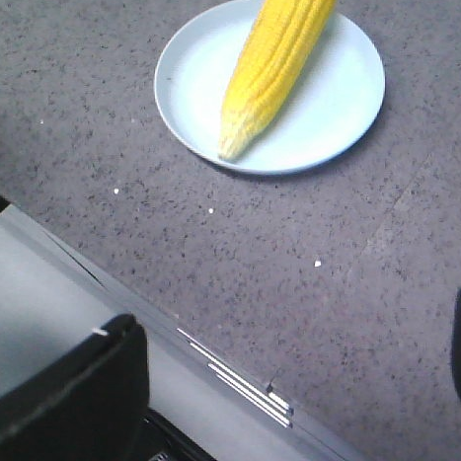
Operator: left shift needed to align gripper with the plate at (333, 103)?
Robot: No.
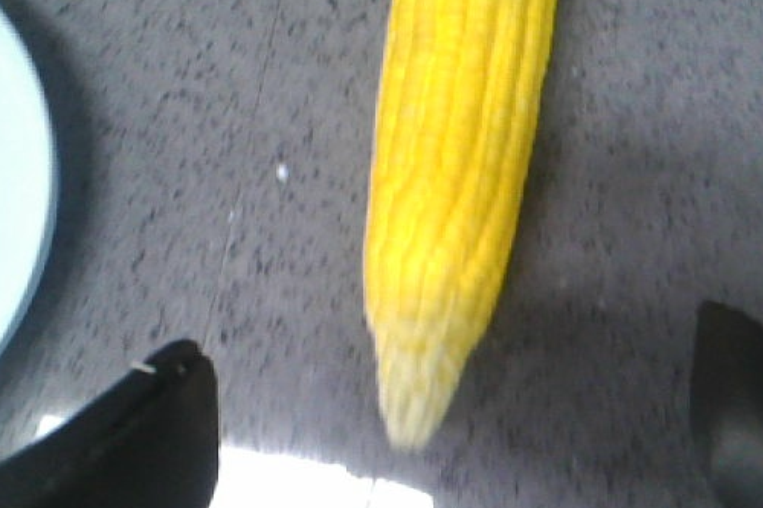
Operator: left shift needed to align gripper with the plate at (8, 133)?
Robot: Yes.
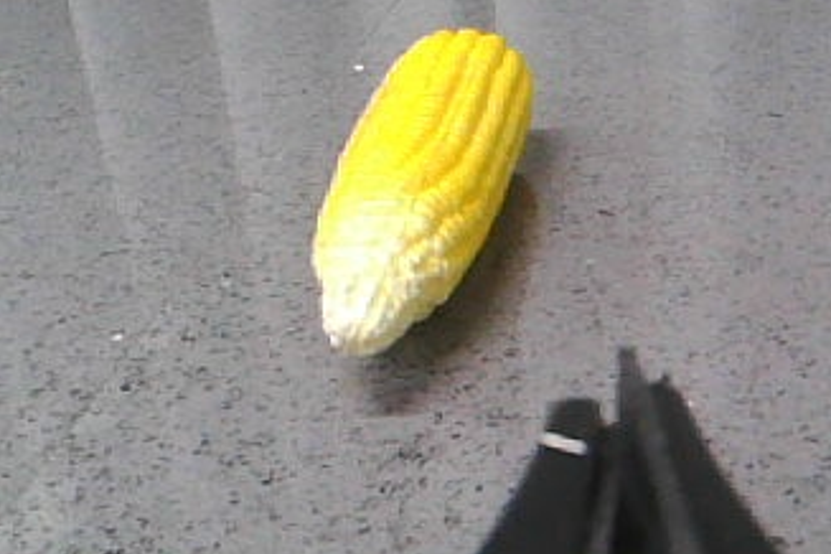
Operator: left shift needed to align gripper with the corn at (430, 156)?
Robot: Yes.
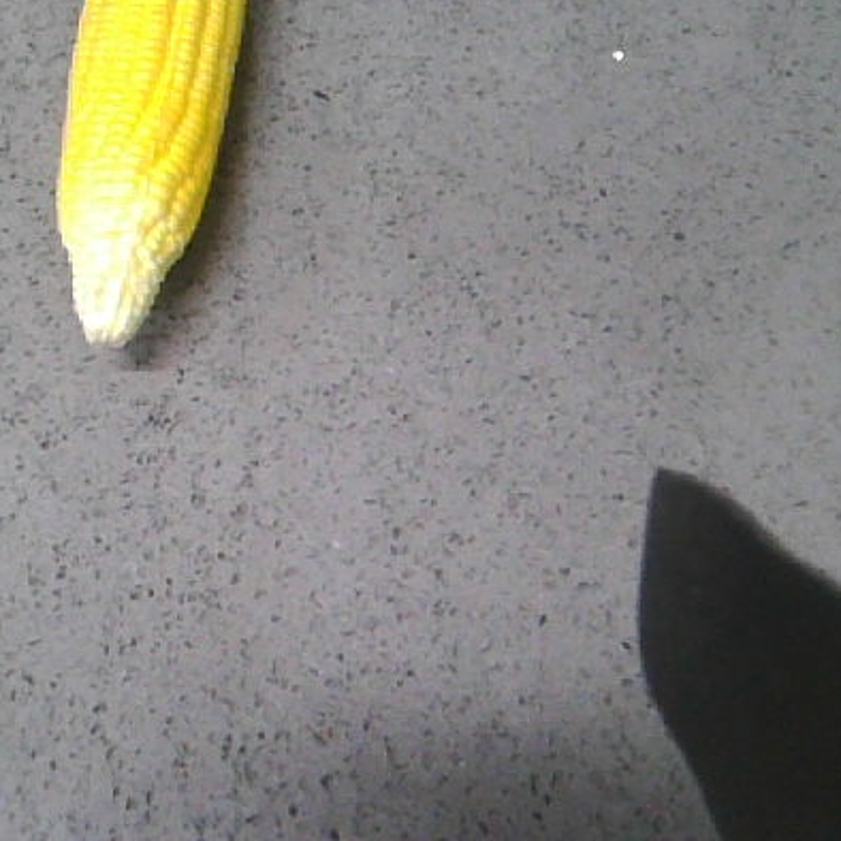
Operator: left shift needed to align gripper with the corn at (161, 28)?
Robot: Yes.
